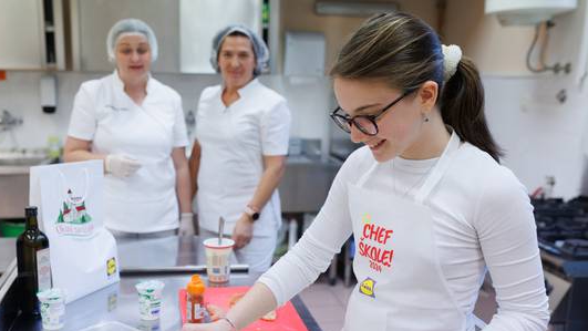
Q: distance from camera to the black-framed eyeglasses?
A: 1.50 meters
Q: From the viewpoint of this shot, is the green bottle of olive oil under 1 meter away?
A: No
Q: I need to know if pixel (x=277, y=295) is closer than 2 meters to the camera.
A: Yes
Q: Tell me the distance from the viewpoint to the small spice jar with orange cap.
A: 1.78 meters
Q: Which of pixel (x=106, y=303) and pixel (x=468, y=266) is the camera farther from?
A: Pixel (x=106, y=303)
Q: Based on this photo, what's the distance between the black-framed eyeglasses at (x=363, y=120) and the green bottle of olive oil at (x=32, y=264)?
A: 0.78 meters
